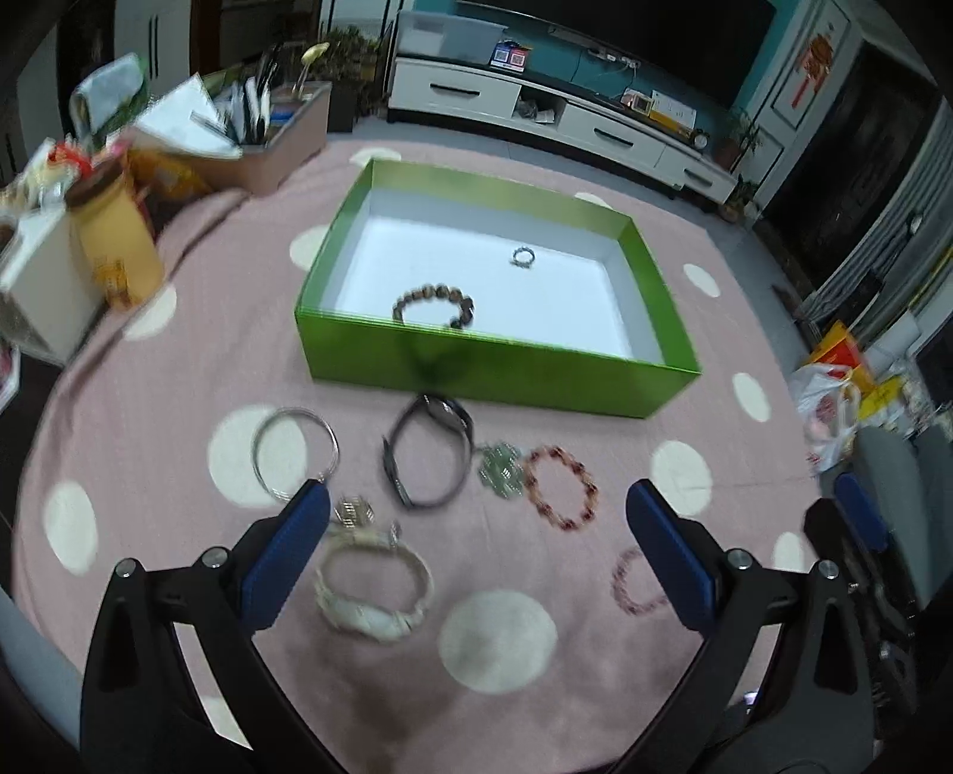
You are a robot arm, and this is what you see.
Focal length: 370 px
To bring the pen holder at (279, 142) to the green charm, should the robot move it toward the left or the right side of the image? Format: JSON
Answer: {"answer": "right"}
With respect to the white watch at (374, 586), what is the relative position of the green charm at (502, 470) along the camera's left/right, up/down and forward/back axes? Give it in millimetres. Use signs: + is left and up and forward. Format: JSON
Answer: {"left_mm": -76, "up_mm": 61, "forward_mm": 52}
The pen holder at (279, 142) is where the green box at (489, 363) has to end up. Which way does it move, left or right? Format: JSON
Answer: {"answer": "left"}
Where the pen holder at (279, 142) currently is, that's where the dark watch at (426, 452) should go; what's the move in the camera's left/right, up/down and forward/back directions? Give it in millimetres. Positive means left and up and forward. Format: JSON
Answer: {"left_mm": 191, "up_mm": 317, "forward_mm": 72}
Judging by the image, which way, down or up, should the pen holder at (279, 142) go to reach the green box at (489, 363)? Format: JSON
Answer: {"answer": "down"}
